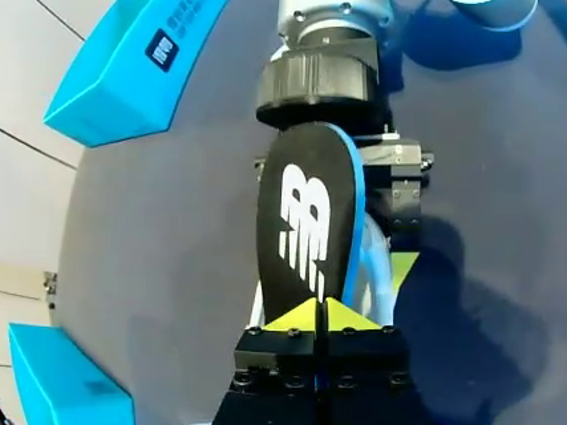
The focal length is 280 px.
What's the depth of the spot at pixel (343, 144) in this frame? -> 106 mm, roughly.
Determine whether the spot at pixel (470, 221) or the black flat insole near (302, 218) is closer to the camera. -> The black flat insole near (302, 218) sits closer.
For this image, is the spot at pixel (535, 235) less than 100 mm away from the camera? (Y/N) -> N
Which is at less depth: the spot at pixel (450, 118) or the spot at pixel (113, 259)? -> the spot at pixel (450, 118)
